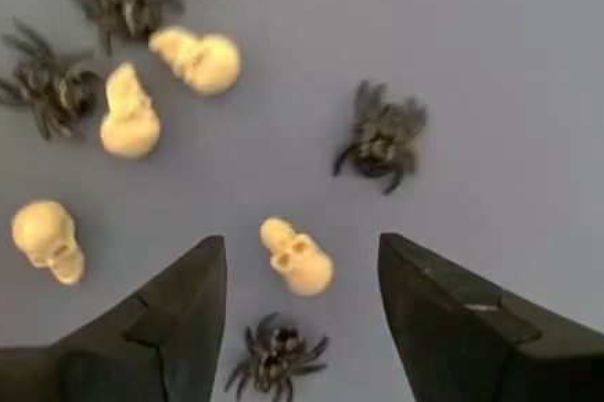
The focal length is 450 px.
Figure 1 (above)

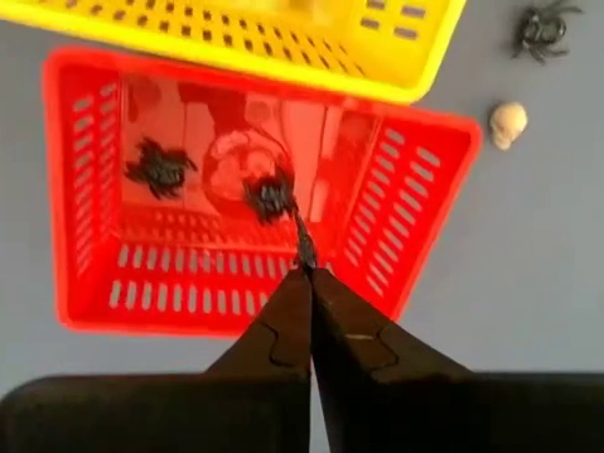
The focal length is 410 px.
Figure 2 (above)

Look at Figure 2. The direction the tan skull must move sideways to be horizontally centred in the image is left.
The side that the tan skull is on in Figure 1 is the left.
